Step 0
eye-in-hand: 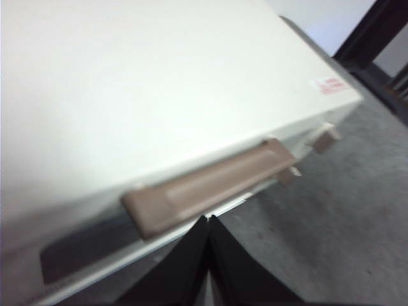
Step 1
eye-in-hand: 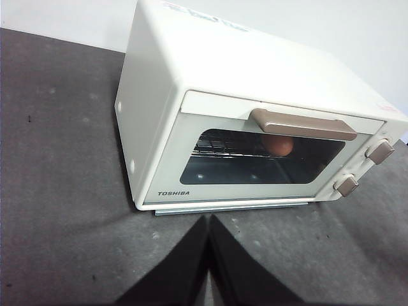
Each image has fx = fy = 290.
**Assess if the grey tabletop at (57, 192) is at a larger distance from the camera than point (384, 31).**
no

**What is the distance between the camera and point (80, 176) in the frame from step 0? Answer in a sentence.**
In camera coordinates, point (80, 176) in the frame from step 0 has a depth of 13.9 centimetres.

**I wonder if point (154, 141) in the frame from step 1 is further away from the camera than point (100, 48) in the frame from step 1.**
no

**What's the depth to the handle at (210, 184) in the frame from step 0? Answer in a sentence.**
The handle at (210, 184) in the frame from step 0 appears at a camera distance of 18.3 centimetres.

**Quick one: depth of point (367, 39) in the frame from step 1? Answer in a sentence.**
The distance between the lens and point (367, 39) in the frame from step 1 is 81.5 centimetres.

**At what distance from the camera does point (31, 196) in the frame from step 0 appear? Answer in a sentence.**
The z-distance from the camera to point (31, 196) in the frame from step 0 is 12.5 centimetres.

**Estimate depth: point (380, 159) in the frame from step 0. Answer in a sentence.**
The camera sees point (380, 159) in the frame from step 0 at a depth of 65.9 centimetres.

